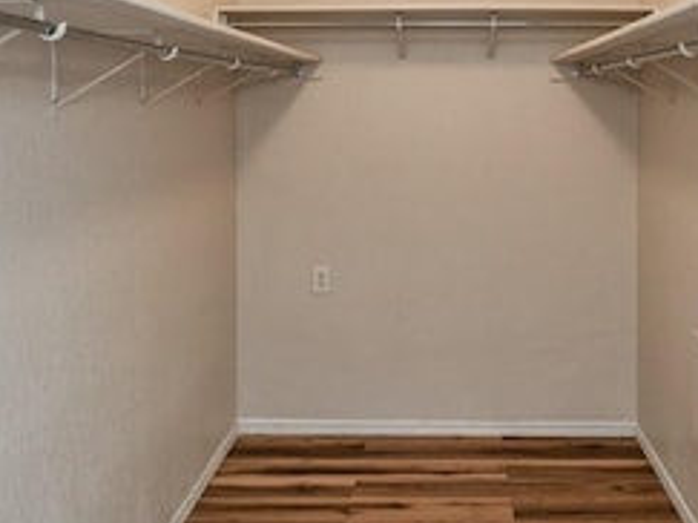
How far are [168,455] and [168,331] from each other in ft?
1.34

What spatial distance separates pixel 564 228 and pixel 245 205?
4.66 feet

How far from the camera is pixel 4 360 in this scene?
203cm

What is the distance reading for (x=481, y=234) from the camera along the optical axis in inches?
165

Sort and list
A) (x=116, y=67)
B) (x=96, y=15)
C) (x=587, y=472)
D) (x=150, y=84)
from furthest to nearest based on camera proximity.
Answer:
(x=587, y=472), (x=150, y=84), (x=116, y=67), (x=96, y=15)

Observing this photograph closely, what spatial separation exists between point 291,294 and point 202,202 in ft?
2.65

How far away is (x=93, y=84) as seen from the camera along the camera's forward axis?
228 centimetres

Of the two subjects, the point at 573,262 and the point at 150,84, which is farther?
the point at 573,262

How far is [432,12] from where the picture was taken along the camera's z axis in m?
3.67

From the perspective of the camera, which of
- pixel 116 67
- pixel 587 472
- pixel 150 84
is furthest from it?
pixel 587 472

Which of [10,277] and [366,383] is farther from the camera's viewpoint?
[366,383]

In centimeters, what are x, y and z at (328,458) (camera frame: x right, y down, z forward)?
(-7, 80, 407)

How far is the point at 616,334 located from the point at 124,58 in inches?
100

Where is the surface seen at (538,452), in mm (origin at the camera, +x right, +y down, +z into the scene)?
(809, 793, 4080)

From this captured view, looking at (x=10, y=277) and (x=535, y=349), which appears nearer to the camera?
(x=10, y=277)

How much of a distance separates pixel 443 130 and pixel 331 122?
19.6 inches

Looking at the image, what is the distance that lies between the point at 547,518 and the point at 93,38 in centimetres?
226

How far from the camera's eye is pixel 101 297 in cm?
259

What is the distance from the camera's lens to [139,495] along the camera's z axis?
2983 mm

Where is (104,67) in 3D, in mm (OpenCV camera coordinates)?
(-648, -523, 2529)

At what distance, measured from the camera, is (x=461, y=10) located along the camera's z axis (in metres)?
3.53

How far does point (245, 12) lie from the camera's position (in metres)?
3.71

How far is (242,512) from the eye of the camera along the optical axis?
11.7 feet
